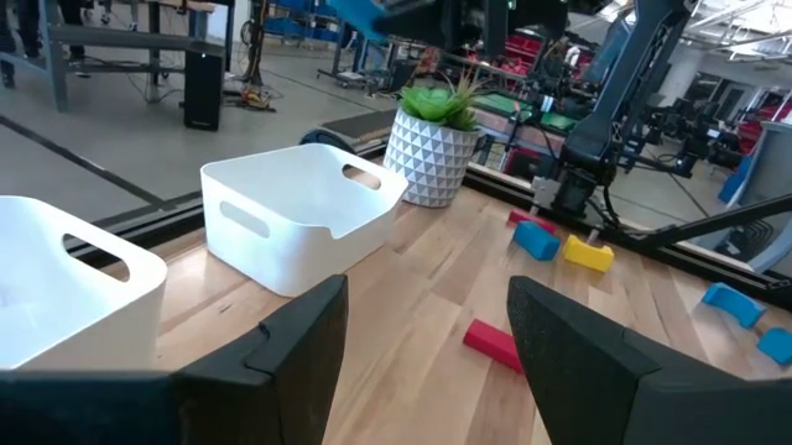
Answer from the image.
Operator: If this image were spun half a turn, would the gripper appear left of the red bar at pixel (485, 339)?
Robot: no
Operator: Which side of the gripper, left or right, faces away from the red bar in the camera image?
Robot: left
